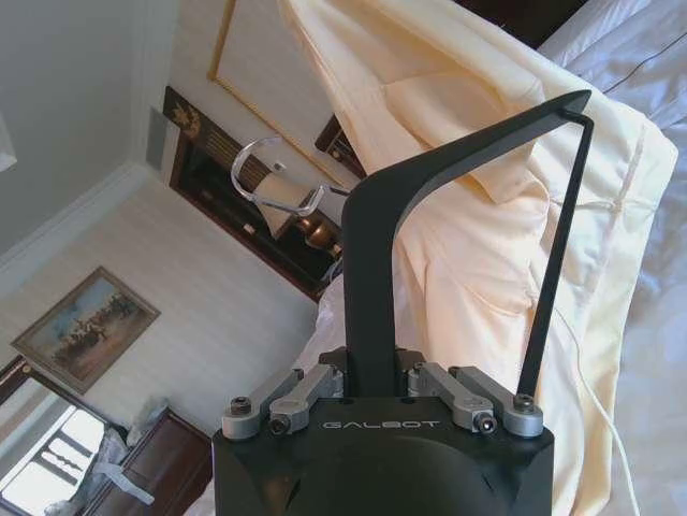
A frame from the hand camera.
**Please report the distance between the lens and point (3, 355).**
296.3 cm

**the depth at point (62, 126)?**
269.3 cm

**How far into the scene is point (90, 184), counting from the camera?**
354.5 cm

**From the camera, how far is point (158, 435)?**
279.5 cm

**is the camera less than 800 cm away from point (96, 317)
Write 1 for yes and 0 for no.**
1

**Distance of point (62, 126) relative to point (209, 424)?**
240.8 cm

